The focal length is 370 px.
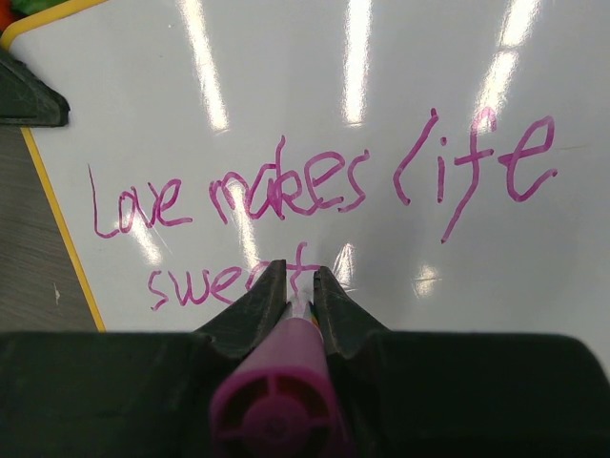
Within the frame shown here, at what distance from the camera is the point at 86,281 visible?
249 millimetres

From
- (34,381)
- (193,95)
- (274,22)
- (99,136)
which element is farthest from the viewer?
(99,136)

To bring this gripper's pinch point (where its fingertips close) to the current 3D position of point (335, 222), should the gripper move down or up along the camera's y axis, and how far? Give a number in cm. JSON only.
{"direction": "up", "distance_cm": 2.1}

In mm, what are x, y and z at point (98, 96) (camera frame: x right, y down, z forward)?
(-112, -71, 200)

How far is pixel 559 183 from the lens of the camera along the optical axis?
15.0 centimetres

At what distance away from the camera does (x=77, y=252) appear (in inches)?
9.54

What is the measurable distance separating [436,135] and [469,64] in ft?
0.096

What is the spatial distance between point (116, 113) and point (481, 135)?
7.20 inches

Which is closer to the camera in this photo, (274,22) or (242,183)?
(274,22)

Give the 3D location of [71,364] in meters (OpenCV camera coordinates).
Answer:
(-0.021, 0.012, 0.033)

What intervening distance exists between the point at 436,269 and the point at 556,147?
7.1cm

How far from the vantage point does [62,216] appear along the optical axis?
236 mm

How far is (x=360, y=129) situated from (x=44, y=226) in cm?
39.9

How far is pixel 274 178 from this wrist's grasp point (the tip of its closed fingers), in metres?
0.058

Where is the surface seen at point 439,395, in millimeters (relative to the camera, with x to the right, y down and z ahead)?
(11, 14, 31)

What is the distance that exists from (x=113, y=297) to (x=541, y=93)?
261mm

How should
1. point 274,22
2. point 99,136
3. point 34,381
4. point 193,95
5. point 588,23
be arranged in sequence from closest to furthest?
point 34,381
point 588,23
point 274,22
point 193,95
point 99,136

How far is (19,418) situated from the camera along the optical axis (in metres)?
0.030

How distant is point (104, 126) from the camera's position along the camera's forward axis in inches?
8.08

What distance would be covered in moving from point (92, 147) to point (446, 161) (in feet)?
0.626

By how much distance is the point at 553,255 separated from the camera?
15.9 cm

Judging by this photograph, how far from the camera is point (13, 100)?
0.659 feet

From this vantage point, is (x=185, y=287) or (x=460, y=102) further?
(x=185, y=287)

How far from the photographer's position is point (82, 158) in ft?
0.712

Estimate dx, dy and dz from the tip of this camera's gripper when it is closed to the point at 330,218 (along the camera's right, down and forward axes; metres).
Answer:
(0.015, -0.023, 0.035)

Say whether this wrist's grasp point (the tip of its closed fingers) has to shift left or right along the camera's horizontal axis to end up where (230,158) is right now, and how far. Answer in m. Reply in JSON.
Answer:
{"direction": "left", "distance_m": 0.036}

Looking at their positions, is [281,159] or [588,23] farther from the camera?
[281,159]
